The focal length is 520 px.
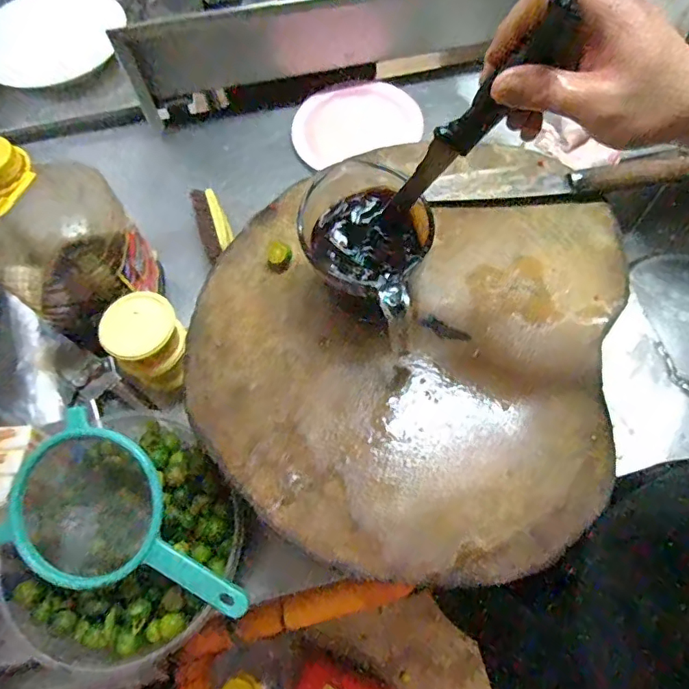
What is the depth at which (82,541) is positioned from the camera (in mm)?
549

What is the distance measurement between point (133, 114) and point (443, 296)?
68.2cm

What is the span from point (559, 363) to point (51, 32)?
1.010 meters

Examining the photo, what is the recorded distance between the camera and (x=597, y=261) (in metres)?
0.517

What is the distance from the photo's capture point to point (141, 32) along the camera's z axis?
2.481ft

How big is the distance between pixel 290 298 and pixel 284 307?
0.039 feet

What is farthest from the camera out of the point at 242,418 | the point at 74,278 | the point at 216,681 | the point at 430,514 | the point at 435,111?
the point at 216,681

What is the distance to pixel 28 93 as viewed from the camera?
0.900 m

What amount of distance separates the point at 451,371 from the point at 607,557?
0.635 ft

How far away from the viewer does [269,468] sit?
1.535ft

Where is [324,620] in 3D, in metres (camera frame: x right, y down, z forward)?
(-0.040, 0.557, 1.078)

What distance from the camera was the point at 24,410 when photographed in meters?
0.666

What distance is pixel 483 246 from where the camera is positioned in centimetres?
54.4

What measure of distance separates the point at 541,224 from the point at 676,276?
52.9 cm

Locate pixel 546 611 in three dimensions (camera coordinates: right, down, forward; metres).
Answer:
(0.156, 0.206, 0.403)

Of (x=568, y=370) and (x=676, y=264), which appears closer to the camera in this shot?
(x=568, y=370)

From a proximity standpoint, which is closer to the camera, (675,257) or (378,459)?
(378,459)

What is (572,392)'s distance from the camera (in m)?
0.467

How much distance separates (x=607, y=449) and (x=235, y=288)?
383 millimetres

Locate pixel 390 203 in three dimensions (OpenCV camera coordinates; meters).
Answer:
(0.041, -0.126, 0.464)

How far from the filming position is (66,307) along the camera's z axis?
629mm

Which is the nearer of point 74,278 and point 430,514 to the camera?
point 430,514

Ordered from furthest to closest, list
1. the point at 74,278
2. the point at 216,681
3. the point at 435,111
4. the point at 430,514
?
the point at 216,681, the point at 435,111, the point at 74,278, the point at 430,514
